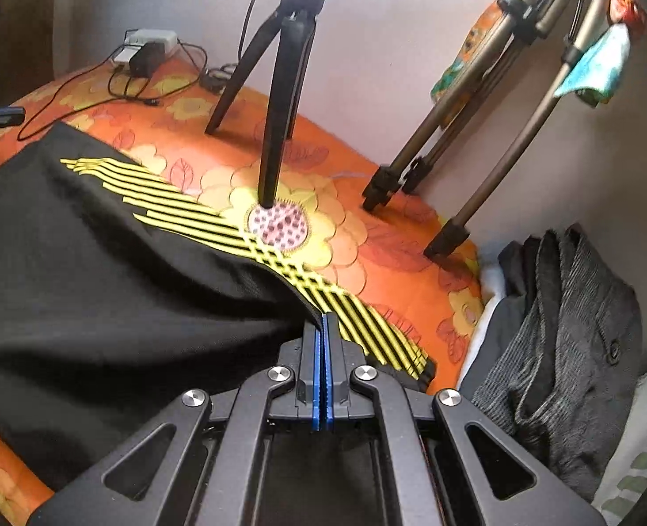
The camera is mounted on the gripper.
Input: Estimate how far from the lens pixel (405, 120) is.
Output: Roughly 0.279 meters.
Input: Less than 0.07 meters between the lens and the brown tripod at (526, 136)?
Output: No
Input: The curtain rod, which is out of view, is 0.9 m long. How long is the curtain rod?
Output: The curtain rod is 0.9 m long.
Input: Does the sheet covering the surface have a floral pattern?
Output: Yes, the sheet has a floral pattern.
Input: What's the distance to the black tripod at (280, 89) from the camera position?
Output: Somewhere near 0.172 meters.
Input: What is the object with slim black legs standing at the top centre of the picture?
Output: It is a black tripod.
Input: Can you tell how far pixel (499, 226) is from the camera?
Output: 0.287 meters, roughly.
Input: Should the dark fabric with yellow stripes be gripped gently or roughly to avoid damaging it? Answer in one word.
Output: Gently
